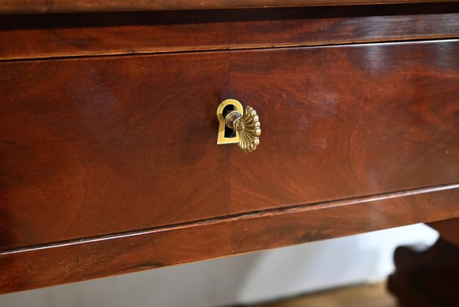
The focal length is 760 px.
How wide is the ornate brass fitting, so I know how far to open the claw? Approximately 0.030 m
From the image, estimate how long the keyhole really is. Approximately 0.021 m
